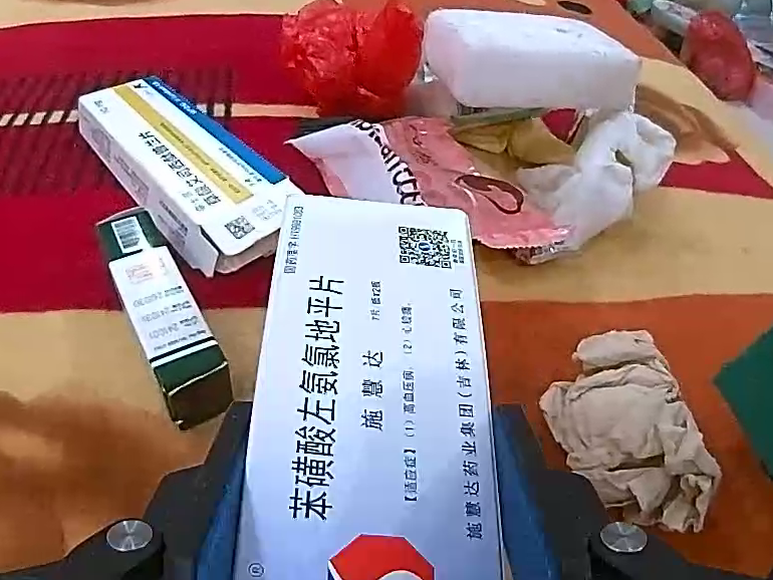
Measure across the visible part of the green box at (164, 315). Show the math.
True span ≈ 2.1 cm
Edge pixels: (133, 330), (196, 302)
Span in the image = sqrt((196 - 133)^2 + (330 - 302)^2) = 69 px
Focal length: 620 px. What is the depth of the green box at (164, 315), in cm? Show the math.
Distance from the camera = focal length * true span / span in the image = 620 * 2.1 / 69 = 18.9 cm
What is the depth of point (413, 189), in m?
0.209
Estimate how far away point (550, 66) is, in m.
0.245
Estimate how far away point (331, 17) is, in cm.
27.5
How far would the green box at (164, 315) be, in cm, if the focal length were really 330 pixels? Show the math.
Distance from the camera = focal length * true span / span in the image = 330 * 2.1 / 69 = 10.0 cm
